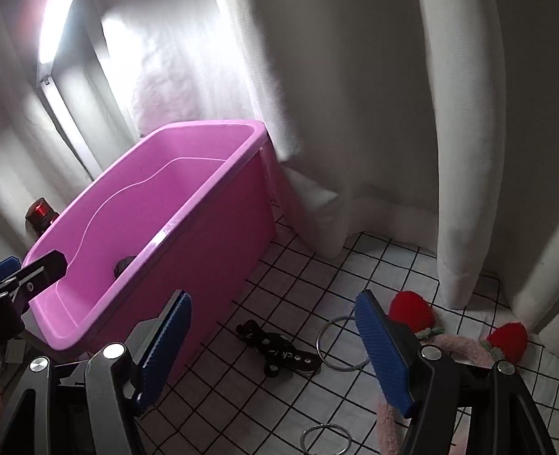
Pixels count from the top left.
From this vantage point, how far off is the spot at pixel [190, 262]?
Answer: 11.2 in.
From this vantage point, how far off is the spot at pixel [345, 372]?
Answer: 11.4 in.
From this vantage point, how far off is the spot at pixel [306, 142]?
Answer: 11.1 in.
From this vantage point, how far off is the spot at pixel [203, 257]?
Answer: 11.9 in.
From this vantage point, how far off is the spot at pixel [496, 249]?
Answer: 11.5 in.
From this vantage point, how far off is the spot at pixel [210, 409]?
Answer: 11.2 in.
